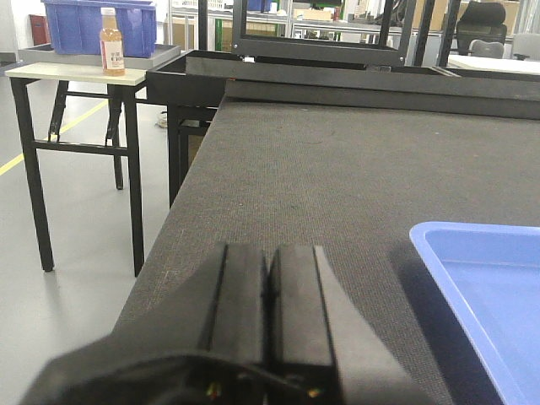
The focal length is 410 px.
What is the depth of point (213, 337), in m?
0.073
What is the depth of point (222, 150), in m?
0.643
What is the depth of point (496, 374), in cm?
22.7
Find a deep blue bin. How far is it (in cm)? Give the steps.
Pixel: (94, 25)
Edges: (49, 29), (156, 29)
Apparent span = 156 - 49 = 107 px
Real span: about 33.0 cm
Depth = focal length * real span / apparent span = 410 * 33.0 / 107 = 126.4 cm
